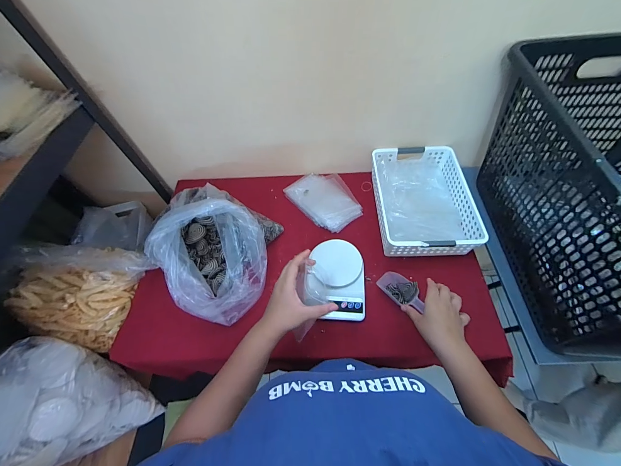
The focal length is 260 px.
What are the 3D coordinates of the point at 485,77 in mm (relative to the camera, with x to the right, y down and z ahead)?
(399, -355, 604)

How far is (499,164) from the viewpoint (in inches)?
22.34

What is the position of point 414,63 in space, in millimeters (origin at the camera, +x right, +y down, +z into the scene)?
(241, -392, 614)

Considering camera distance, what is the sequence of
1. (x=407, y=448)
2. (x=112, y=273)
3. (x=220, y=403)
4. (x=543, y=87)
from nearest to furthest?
(x=407, y=448), (x=220, y=403), (x=543, y=87), (x=112, y=273)

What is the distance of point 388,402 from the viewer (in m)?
0.273

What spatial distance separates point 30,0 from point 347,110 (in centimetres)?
61.5

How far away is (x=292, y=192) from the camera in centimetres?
73.6

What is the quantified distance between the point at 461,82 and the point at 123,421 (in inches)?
43.61

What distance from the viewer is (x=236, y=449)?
22.3 cm

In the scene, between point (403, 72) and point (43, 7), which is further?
point (403, 72)

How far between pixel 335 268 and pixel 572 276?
391 mm

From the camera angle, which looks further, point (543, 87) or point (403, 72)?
point (403, 72)

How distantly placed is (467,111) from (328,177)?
38.2 centimetres

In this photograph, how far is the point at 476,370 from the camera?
39.1 centimetres

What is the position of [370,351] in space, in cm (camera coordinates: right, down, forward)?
(12.1, 23.9, 53.3)

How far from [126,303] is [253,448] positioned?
1.771ft

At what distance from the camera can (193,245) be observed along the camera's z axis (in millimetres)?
641

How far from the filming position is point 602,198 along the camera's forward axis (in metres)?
0.342

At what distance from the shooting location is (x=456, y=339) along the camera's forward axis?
41.9 centimetres

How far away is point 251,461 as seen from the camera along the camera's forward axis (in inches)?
8.33

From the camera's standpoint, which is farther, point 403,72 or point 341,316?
point 403,72

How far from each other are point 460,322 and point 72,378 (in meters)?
0.731

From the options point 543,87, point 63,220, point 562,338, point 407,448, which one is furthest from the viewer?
point 63,220
